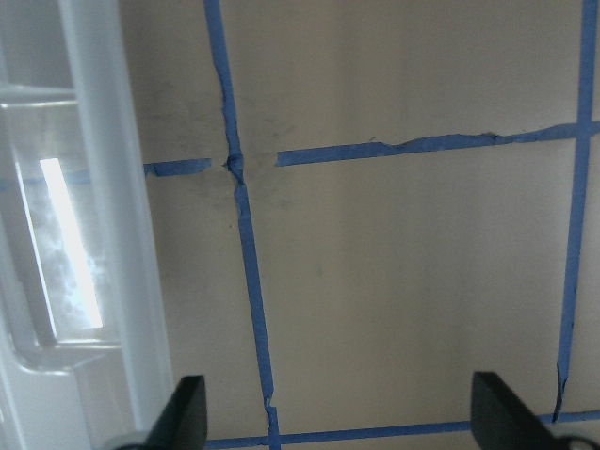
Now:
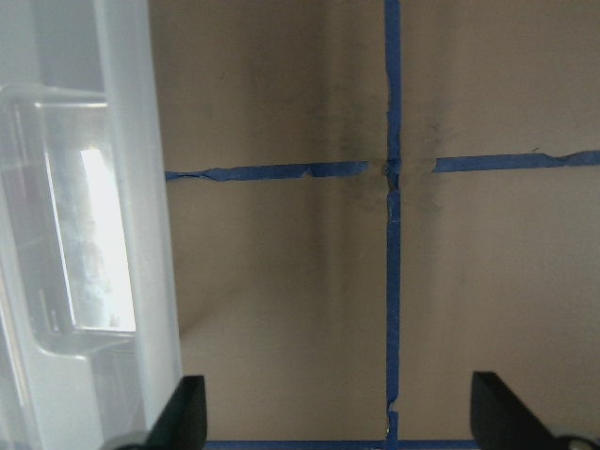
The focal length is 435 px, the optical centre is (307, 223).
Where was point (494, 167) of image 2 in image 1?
[334, 157]
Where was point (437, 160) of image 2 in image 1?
[278, 154]
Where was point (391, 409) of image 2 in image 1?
[268, 404]
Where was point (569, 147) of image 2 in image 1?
[405, 134]
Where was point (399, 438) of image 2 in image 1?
[281, 433]
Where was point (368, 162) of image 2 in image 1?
[210, 159]
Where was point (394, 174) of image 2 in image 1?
[237, 170]
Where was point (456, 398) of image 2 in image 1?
[331, 389]
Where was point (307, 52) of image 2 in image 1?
[133, 51]
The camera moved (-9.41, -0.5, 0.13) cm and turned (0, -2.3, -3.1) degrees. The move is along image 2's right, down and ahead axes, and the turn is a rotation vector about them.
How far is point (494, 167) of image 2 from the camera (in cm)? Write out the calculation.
Match in image 1: (334, 157)
Lens distortion: small
With the camera's turn undone = (334, 157) rotated by (0, 2.3, 3.1) degrees = (355, 159)
Disparity in x = 355 − 494 = -139 px
Pixels from centre = 355 − 307 = 48 px
Depth = (focal length × move right − pixels from centre × move ahead) / disparity = (435 × (-9.41) − 48 × 0.13) / (-139) = (-4093.35 − 6.24) / (-139) = -4099.59 / (-139) = 29.5 cm
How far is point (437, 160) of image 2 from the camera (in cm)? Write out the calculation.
Match in image 1: (278, 154)
Lens distortion: small
With the camera's turn undone = (278, 154) rotated by (0, 2.3, 3.1) degrees = (299, 153)
Disparity in x = 299 − 437 = -138 px
Pixels from centre = 299 − 307 = -8 px
Depth = (focal length × move right − pixels from centre × move ahead) / disparity = (435 × (-9.41) − (-8) × 0.13) / (-138) = (-4093.35 − (-1.04)) / (-138) = -4092.31 / (-138) = 29.7 cm
